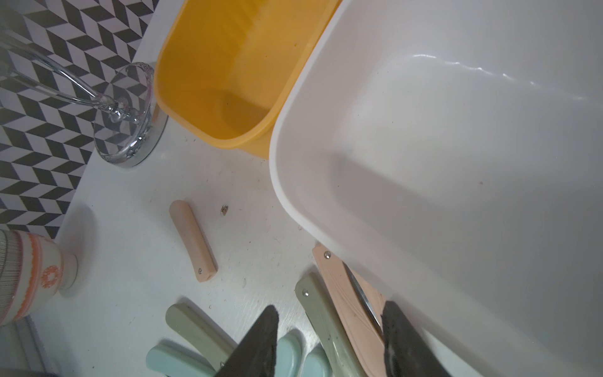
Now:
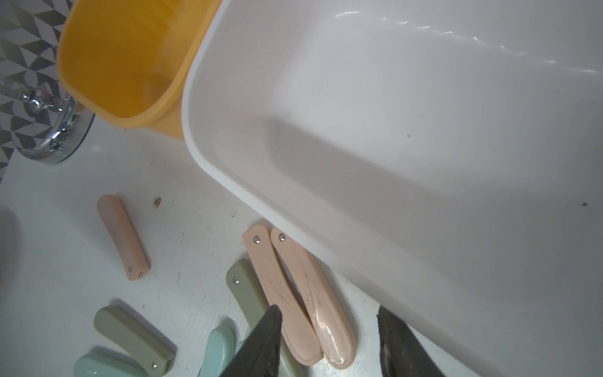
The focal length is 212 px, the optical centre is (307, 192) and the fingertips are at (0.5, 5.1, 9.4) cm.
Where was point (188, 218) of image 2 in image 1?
[255, 227]
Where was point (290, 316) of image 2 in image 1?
[362, 334]
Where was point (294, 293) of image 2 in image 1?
[367, 312]
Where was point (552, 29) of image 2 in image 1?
out of view
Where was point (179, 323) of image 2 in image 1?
[244, 326]
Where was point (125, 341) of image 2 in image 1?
[194, 338]
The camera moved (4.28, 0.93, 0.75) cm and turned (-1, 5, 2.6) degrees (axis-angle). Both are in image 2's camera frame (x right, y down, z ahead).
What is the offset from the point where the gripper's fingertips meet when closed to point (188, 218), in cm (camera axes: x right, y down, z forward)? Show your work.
Same point in image 1: (255, 227)
Lens distortion: small
Without the rotation = (255, 227) rotated by (1, -5, -2.6) degrees = (237, 227)
Shift in x = 237 - 188 = 49 px
Pixels from centre = 237 - 307 = -70 px
Depth = (focal length * move right - pixels from centre * move ahead) / shift = (212 * 4.28 - (-70) * 0.75) / 49 = (907.36 - (-52.5)) / 49 = 959.86 / 49 = 19.6 cm
Right of the camera ~ -11.1 cm
Down from the camera ~ 2.2 cm
Offset = (right, down, depth) - fingertips = (-11.1, 2.2, 19.6) - (0.5, 5.1, 9.4) = (-11.6, -2.9, 10.2) cm
Would the fingertips close on that exact spot? no
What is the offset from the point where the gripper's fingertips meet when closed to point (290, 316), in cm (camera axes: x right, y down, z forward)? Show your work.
Same point in image 1: (362, 334)
Lens distortion: small
Without the rotation = (362, 334) rotated by (1, -5, -2.6) degrees = (348, 324)
Shift in x = 348 - 290 = 58 px
Pixels from centre = 348 - 307 = 41 px
Depth = (focal length * move right - pixels from centre * move ahead) / shift = (212 * 4.28 - 41 * 0.75) / 58 = (907.36 - 30.75) / 58 = 876.61 / 58 = 15.1 cm
Right of the camera ~ -1.3 cm
Down from the camera ~ 8.3 cm
Offset = (right, down, depth) - fingertips = (-1.3, 8.3, 15.1) - (0.5, 5.1, 9.4) = (-1.8, 3.2, 5.7) cm
Would the fingertips close on that exact spot? no
